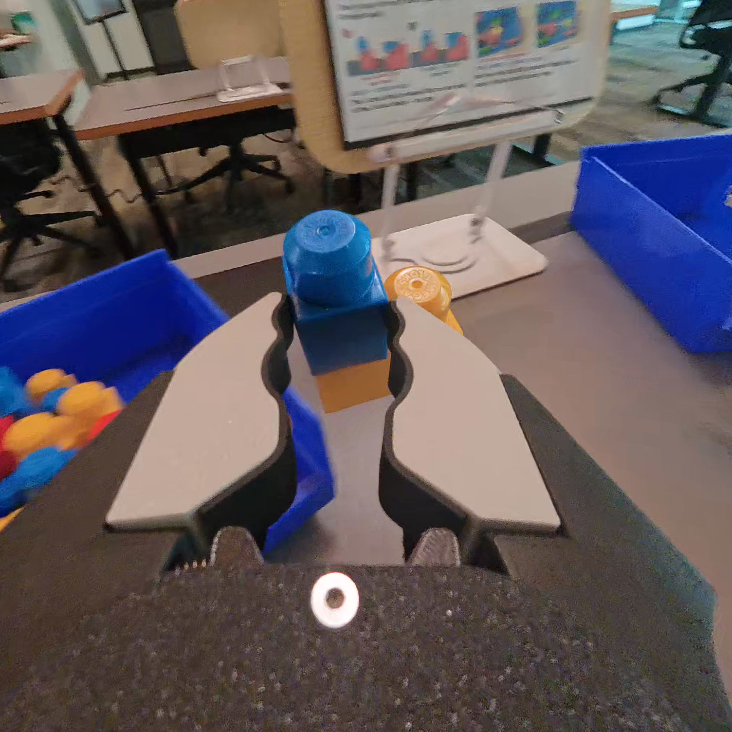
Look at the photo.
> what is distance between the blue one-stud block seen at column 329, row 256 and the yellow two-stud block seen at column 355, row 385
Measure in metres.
The distance separating the blue one-stud block seen at column 329, row 256 and the yellow two-stud block seen at column 355, row 385 is roughly 0.070 m.
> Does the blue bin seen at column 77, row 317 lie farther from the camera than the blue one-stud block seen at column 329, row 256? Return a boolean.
true
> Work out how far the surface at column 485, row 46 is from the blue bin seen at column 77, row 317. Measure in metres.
The vector from the surface at column 485, row 46 to the blue bin seen at column 77, row 317 has a length of 0.475 m.
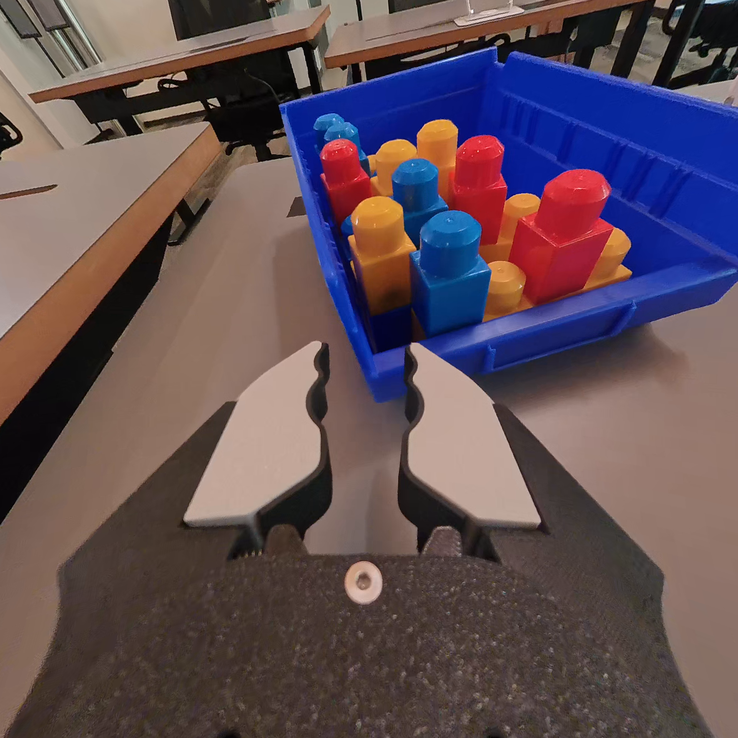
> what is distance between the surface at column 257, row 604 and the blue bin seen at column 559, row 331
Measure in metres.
The distance separating the surface at column 257, row 604 and the blue bin seen at column 559, row 331 is roughly 0.169 m.
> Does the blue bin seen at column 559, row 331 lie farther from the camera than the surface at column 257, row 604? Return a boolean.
true
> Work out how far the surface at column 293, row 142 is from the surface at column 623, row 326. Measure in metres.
The vector from the surface at column 293, row 142 to the surface at column 623, row 326 has a length of 0.241 m.
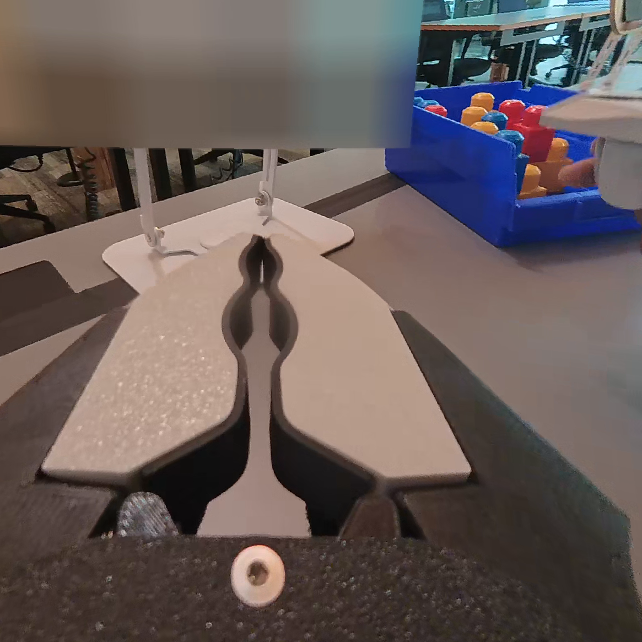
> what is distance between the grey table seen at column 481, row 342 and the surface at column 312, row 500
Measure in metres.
The distance separating the grey table seen at column 481, row 342 and the surface at column 312, row 500 is roughly 0.281 m.
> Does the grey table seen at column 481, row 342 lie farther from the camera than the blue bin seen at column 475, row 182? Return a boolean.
false
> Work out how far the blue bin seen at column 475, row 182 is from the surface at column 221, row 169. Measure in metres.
The vector from the blue bin seen at column 475, row 182 to the surface at column 221, row 169 has a length of 2.650 m.
